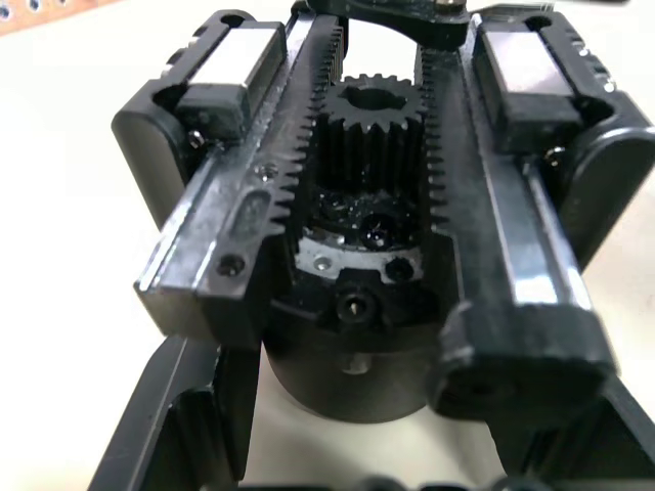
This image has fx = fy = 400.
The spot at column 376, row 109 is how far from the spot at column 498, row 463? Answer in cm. I'd say 7.6 centimetres.
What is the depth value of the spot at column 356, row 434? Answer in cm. Its depth is about 8.8 centimetres.
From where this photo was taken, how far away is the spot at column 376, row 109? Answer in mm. Somewhere near 66 millimetres.
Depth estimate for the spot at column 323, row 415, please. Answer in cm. 9.0 centimetres or so.
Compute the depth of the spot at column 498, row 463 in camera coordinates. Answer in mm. It's 84 millimetres away.
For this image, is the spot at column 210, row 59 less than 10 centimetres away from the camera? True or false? true
